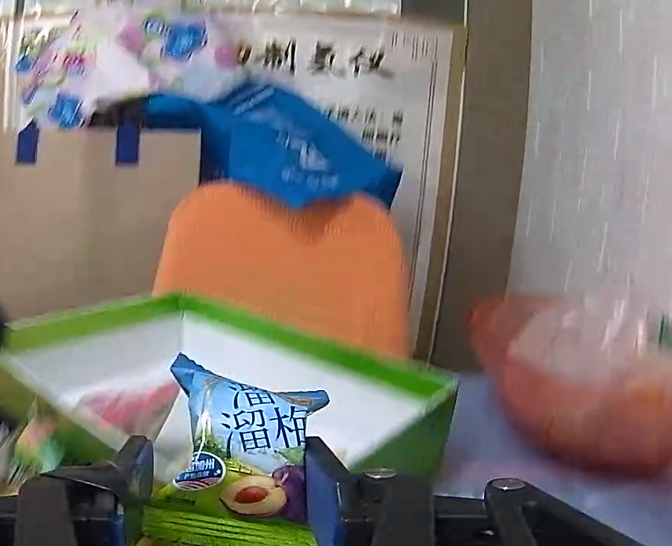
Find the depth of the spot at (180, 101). It's about 86.3 cm away.
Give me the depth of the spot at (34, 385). Depth: 29.9 cm.
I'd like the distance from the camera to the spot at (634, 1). 63.3 cm, roughly.
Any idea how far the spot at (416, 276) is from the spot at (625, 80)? roughly 59.6 cm
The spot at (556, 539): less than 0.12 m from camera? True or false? true
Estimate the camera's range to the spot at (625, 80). About 68.1 cm.
